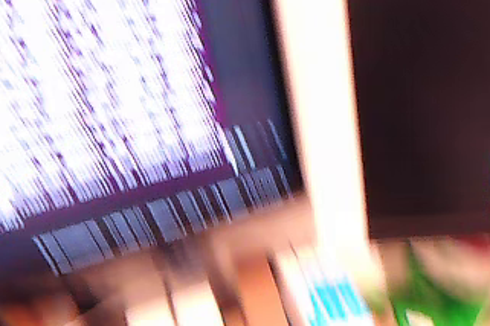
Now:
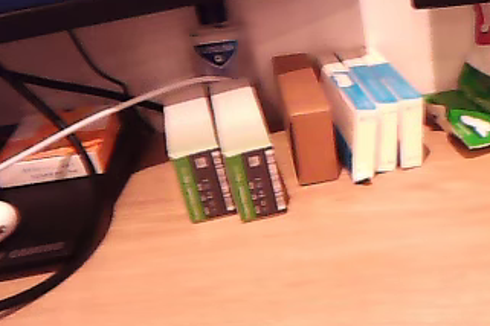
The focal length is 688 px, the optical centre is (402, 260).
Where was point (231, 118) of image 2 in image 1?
out of view
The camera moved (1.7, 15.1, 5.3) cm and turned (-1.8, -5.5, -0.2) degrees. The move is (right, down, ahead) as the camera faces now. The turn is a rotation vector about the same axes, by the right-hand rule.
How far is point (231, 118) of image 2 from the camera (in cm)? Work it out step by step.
Same point in image 1: out of view, so can't triangulate
Depth by eye ≈ 49.9 cm
